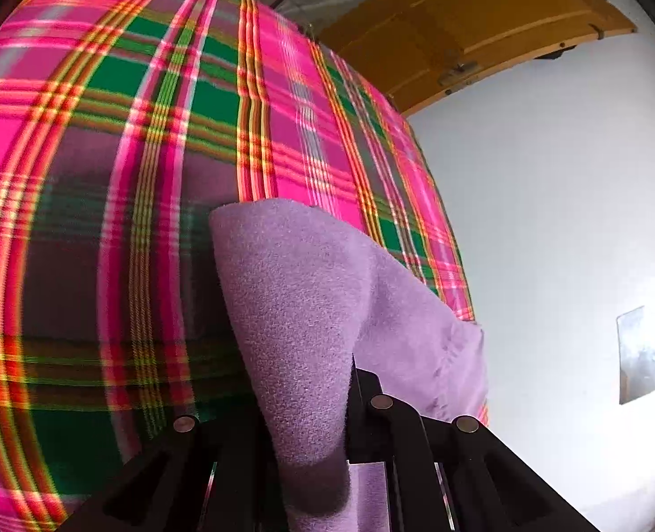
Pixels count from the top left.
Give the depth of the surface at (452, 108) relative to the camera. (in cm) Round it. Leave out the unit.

102

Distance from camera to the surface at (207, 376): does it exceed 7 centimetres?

Yes

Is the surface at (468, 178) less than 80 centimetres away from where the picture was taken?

No

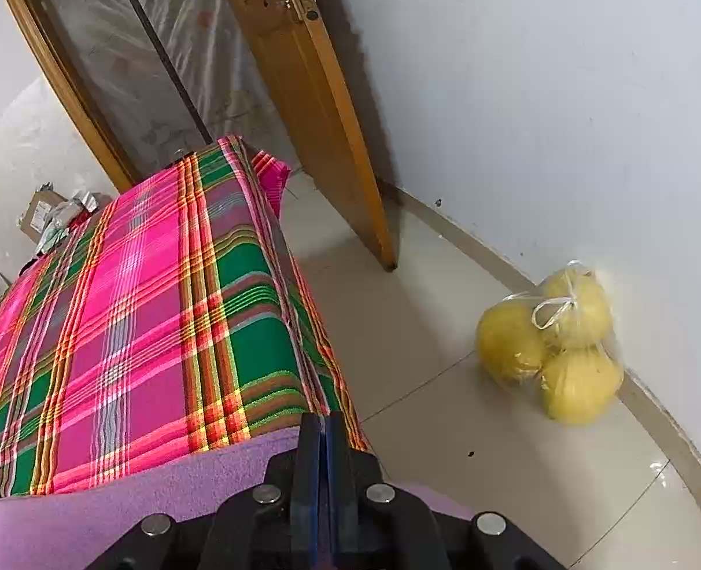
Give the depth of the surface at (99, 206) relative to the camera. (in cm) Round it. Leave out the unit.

121

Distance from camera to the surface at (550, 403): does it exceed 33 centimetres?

Yes

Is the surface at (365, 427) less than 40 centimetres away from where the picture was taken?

No

